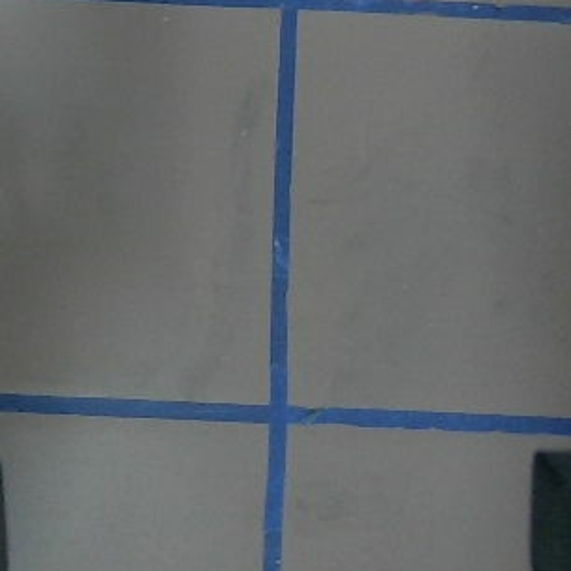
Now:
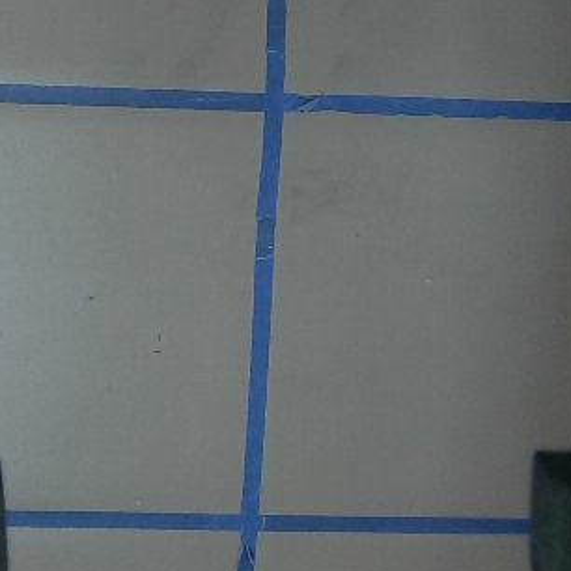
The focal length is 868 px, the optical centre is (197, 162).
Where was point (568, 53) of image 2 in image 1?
[554, 369]
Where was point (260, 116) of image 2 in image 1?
[265, 428]
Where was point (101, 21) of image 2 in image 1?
[118, 336]
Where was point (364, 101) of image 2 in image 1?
[364, 415]
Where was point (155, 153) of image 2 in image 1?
[165, 464]
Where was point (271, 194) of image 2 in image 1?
[277, 507]
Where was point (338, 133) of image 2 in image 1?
[340, 446]
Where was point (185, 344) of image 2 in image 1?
out of view
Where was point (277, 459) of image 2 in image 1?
out of view
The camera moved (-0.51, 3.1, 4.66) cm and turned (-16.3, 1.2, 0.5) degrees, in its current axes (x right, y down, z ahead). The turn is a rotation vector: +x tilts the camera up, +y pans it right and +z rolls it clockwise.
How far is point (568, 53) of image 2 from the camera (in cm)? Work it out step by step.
In image 1: (554, 369)
Lens distortion: small
Corrected for the turn = (554, 369) rotated by (16.3, -1.2, -0.5) degrees = (525, 115)
Shift in y = 115 - 53 = 62 px
Pixels from centre = 115 - 162 = -47 px
Depth = (focal length · move down - pixels from centre · move ahead) / shift = (868 · 3.1 - (-47) · 4.66) / 62 = (2690.8 - (-219.02)) / 62 = 2909.82 / 62 = 46.9 cm
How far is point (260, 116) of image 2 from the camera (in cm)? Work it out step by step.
In image 1: (265, 428)
Lens distortion: small
Corrected for the turn = (265, 428) rotated by (16.3, -1.2, -0.5) degrees = (245, 172)
Shift in y = 172 - 116 = 56 px
Pixels from centre = 172 - 162 = 10 px
Depth = (focal length · move down - pixels from centre · move ahead) / shift = (868 · 3.1 - 10 · 4.66) / 56 = (2690.8 - 46.6) / 56 = 2644.2 / 56 = 47.2 cm
